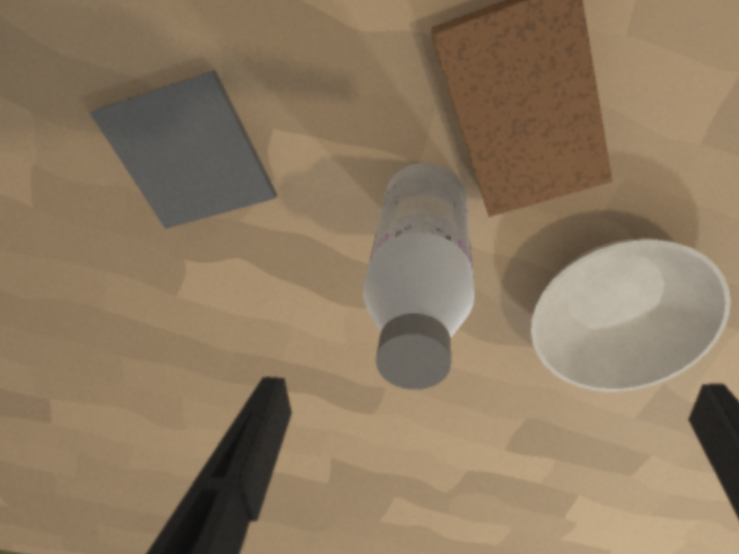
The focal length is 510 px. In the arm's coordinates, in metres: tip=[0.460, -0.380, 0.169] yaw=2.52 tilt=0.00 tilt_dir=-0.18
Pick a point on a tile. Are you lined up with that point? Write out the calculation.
Tile: at (186, 150)
Where the gripper would land: (464, 125)
Gap right in the picture ≈ -0.165 m
Gap up in the picture ≈ -0.022 m
Picture right, in the arm's axes = (cos(yaw), sin(yaw)) = (cos(2.52), sin(2.52)) = (-0.813, 0.582)
Picture up, in the arm's axes = (-sin(yaw), cos(yaw)) = (-0.582, -0.813)
Move = gap right × picture right + gap up × picture up = -0.165 × (-0.813, 0.582) + (-0.022) × (-0.582, -0.813) = (0.147, -0.078) m
Target = tip + move = (0.460, -0.380) + (0.147, -0.078) = (0.607, -0.458) m
Length of the move = √(0.147² + (-0.078)²) = 0.166 m
Lined up (within 0.02 m)? 0.166 ≥ 0.02, so no
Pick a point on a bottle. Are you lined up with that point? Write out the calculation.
Bottle: at (419, 274)
Where the gripper would land: (464, 125)
Gap right in the picture ≈ -0.020 m
Gap up in the picture ≈ -0.037 m
Picture right, in the arm's axes = (cos(yaw), sin(yaw)) = (cos(2.52), sin(2.52)) = (-0.813, 0.582)
Picture up, in the arm's axes = (-sin(yaw), cos(yaw)) = (-0.582, -0.813)
Move = gap right × picture right + gap up × picture up = -0.020 × (-0.813, 0.582) + (-0.037) × (-0.582, -0.813) = (0.038, 0.018) m
Target = tip + move = (0.460, -0.380) + (0.038, 0.018) = (0.498, -0.362) m
Length of the move = √(0.038² + 0.018²) = 0.042 m
Lined up (within 0.02 m)? 0.042 ≥ 0.02, so no
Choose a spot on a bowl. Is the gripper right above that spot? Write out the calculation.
Bowl: at (631, 315)
Where the gripper would land: (464, 125)
Gap right in the picture ≈ 0.126 m
Gap up in the picture ≈ -0.145 m
Picture right, in the arm's axes = (cos(yaw), sin(yaw)) = (cos(2.52), sin(2.52)) = (-0.813, 0.582)
Picture up, in the arm's axes = (-sin(yaw), cos(yaw)) = (-0.582, -0.813)
Move = gap right × picture right + gap up × picture up = 0.126 × (-0.813, 0.582) + (-0.145) × (-0.582, -0.813) = (-0.018, 0.191) m
Target = tip + move = (0.460, -0.380) + (-0.018, 0.191) = (0.442, -0.189) m
Length of the move = √((-0.018)² + 0.191²) = 0.192 m
Lined up (within 0.02 m)? 0.192 ≥ 0.02, so no
